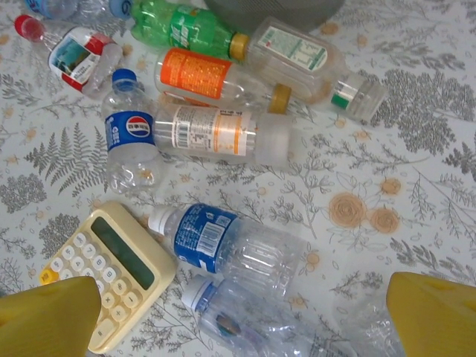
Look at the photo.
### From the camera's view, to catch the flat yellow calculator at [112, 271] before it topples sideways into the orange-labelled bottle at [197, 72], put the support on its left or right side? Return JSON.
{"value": "right"}

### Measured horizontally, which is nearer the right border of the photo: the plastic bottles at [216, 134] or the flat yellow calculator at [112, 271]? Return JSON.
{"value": "the plastic bottles"}

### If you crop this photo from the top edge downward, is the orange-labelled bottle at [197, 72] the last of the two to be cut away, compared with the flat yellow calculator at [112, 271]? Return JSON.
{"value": "no"}

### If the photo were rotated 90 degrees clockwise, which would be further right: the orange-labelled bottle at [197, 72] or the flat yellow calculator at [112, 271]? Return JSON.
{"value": "the orange-labelled bottle"}

